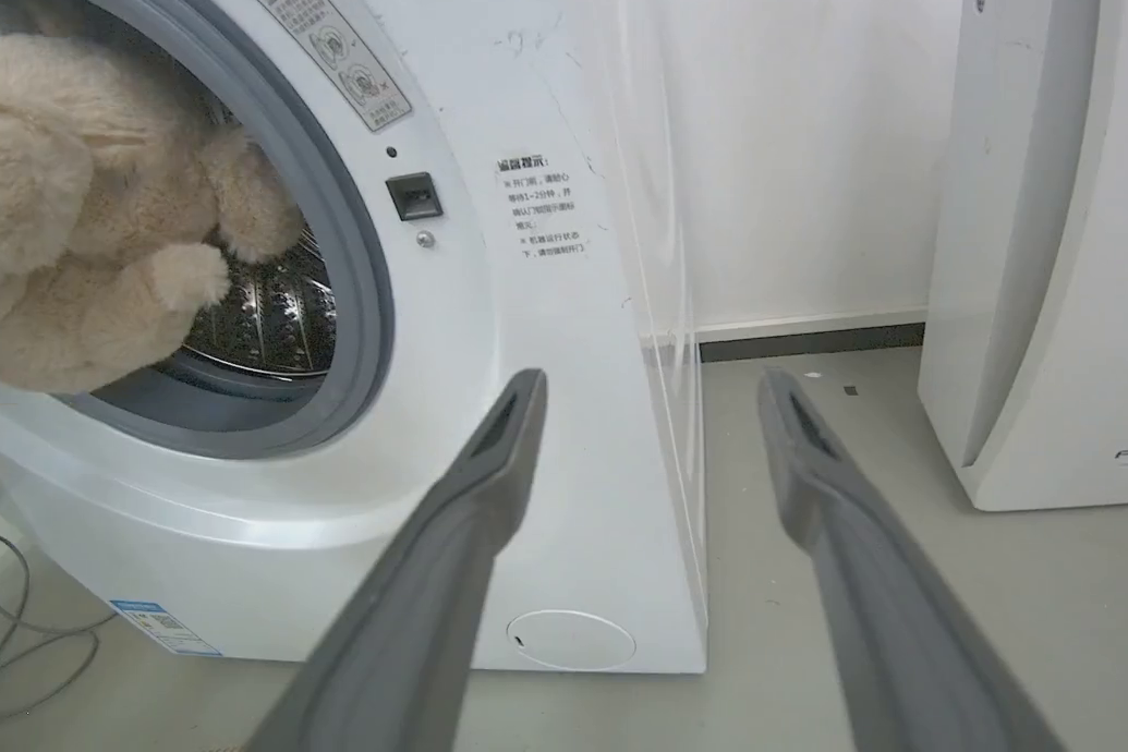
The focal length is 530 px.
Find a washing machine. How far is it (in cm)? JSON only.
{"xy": [444, 94], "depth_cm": 21.7}
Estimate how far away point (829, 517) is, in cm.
7.8
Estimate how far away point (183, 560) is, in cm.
45.5
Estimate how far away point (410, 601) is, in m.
0.063
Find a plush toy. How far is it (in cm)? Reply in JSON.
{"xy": [100, 176], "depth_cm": 25.7}
